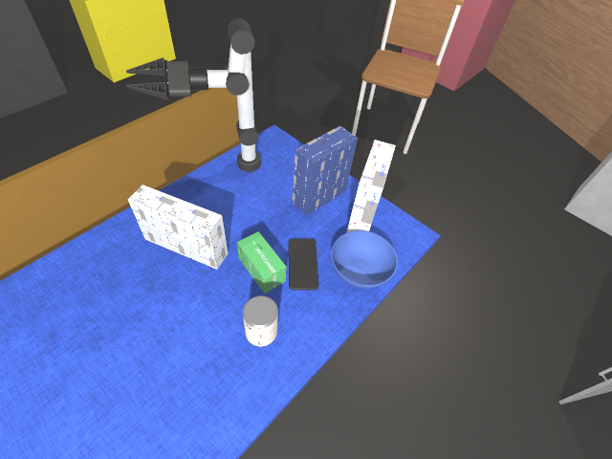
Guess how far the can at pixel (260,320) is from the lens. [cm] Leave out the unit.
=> 78.3
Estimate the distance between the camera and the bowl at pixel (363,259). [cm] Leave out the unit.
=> 102.4
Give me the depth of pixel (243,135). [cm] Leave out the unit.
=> 109.0
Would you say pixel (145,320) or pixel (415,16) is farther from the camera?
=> pixel (415,16)
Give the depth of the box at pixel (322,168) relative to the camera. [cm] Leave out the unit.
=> 100.0
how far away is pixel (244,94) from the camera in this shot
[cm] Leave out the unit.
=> 99.9
